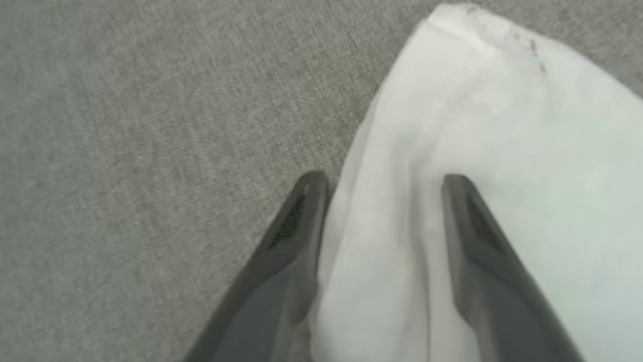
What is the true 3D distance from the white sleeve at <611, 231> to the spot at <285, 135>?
about 7.7 centimeters
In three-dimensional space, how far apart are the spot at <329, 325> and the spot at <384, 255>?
about 1.9 centimeters
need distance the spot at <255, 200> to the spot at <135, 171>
about 3.6 centimeters
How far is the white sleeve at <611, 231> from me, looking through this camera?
about 9.2 centimeters
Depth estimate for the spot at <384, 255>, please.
about 10.2 centimeters
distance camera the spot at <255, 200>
about 11.4 centimeters
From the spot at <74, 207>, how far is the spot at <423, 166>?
about 9.4 centimeters
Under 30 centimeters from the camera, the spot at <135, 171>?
yes
